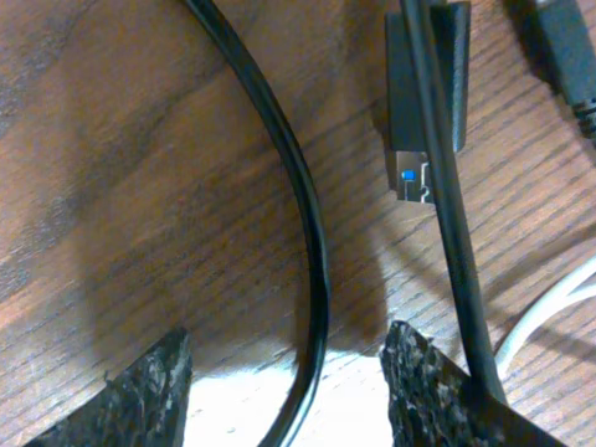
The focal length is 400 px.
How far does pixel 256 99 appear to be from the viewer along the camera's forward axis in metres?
0.087

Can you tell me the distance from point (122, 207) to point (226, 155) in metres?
0.026

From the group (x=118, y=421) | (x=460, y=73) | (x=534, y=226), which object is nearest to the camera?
(x=118, y=421)

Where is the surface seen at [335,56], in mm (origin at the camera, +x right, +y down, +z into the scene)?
(8, -37, 89)

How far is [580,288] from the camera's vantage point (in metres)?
0.106

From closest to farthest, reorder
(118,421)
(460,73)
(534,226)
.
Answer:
1. (118,421)
2. (460,73)
3. (534,226)

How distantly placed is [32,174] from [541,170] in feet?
0.387

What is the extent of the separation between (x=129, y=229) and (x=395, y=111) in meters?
0.064

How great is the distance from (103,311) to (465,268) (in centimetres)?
8.1

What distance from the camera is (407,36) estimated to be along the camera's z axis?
0.250 ft

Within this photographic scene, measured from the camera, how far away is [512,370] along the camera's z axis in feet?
0.356

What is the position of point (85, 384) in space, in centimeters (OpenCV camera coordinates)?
(-5.2, 3.9, 9.5)

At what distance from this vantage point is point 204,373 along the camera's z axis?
3.88 inches

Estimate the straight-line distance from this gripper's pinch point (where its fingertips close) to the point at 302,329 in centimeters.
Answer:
1.1

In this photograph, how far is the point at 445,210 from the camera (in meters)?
0.081

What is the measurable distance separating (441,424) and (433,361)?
0.059 feet

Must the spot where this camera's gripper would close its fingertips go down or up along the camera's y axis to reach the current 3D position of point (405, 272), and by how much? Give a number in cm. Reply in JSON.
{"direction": "up", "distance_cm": 2.2}

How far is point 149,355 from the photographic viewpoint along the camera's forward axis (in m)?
0.080

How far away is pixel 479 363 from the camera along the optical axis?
85mm

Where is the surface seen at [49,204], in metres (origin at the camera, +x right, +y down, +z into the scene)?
(-0.056, -0.004, 0.087)

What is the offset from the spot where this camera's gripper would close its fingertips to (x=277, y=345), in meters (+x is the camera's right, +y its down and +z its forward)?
(-0.001, -0.004, 0.005)

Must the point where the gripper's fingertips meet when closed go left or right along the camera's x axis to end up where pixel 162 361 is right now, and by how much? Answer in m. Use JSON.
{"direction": "left", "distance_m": 0.022}

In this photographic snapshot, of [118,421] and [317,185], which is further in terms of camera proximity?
[317,185]

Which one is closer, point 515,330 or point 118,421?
point 118,421

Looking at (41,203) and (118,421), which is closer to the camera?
(118,421)

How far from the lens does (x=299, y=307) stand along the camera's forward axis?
99mm
